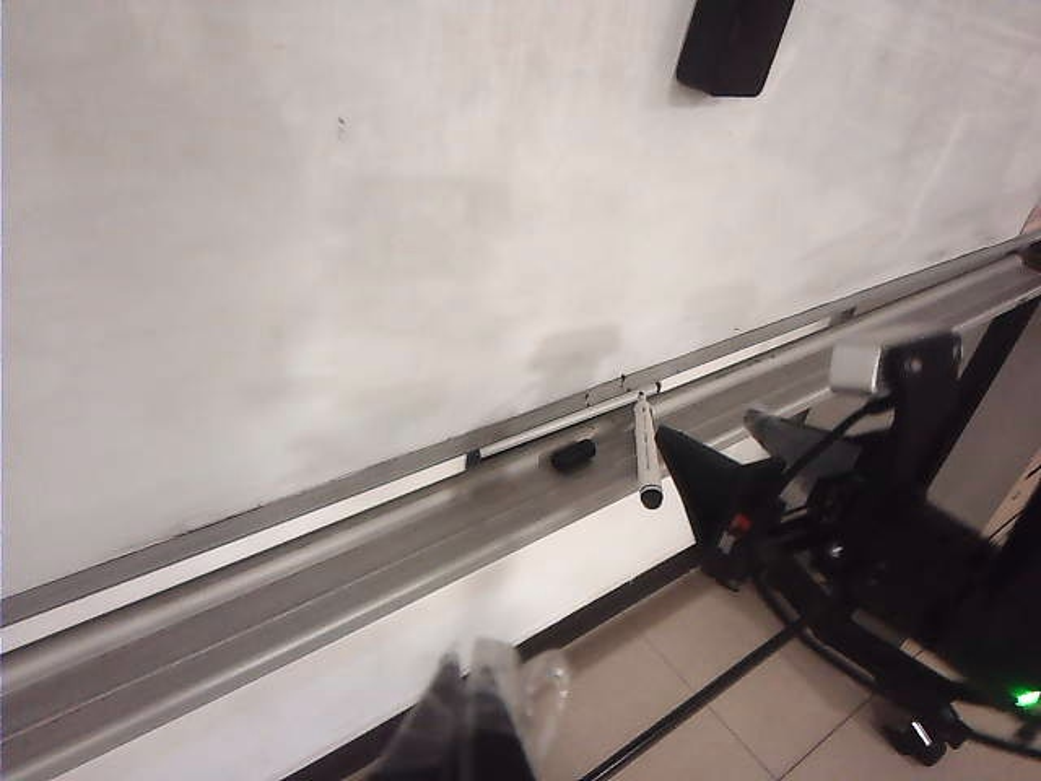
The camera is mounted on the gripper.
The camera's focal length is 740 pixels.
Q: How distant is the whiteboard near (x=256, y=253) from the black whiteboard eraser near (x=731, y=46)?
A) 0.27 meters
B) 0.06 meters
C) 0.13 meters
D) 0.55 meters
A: A) 0.27 meters
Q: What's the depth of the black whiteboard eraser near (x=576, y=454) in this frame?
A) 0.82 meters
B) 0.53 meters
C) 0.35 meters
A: B) 0.53 meters
